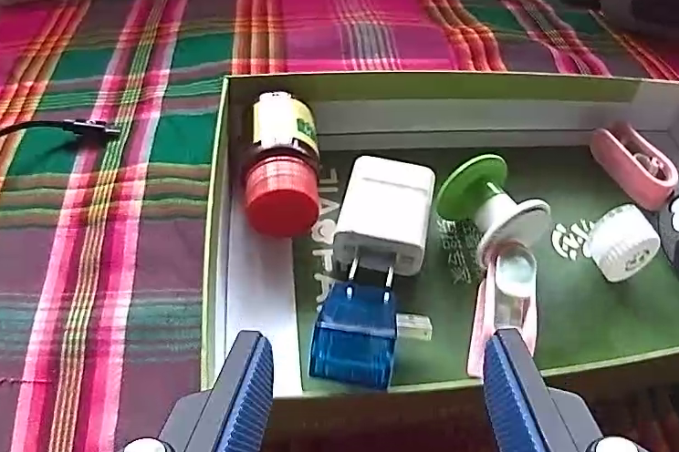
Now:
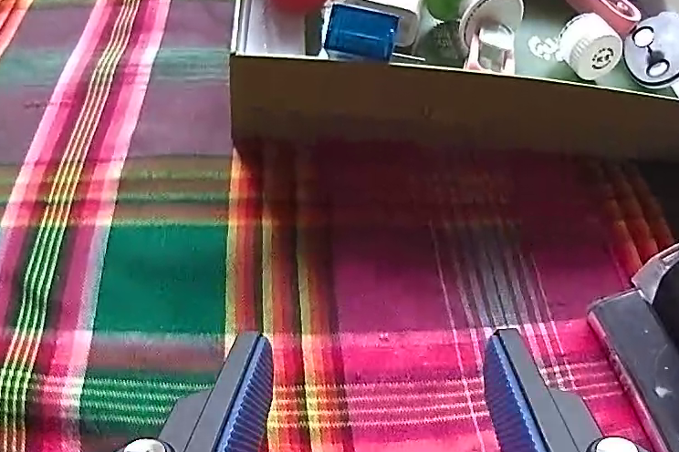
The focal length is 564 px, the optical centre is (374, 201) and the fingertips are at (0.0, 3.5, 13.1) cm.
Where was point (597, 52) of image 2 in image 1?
[631, 256]
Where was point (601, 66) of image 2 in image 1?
[635, 267]
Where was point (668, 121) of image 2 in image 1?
out of view
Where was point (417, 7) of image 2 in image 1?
[423, 226]
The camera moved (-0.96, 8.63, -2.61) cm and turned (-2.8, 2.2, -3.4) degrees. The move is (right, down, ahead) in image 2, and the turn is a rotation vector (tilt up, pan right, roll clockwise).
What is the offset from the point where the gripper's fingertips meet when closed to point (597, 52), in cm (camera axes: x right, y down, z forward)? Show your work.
In image 1: (631, 256)
Lens distortion: too large to triangulate
Depth: about 23.7 cm
Right of the camera: about 10.2 cm
Down from the camera: about -6.8 cm
From the fingertips = (right, down, depth) - fingertips = (10.2, -6.8, 23.7) - (0.0, 3.5, 13.1) = (10.2, -10.3, 10.6) cm
Between the fingers? no
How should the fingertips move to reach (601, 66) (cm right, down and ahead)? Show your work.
In image 1: (635, 267)
Lens distortion: too large to triangulate
Depth: about 24.6 cm
Right of the camera: about 10.8 cm
Down from the camera: about -6.4 cm
From the fingertips = (right, down, depth) - fingertips = (10.8, -6.4, 24.6) - (0.0, 3.5, 13.1) = (10.8, -9.9, 11.5) cm
Between the fingers? no
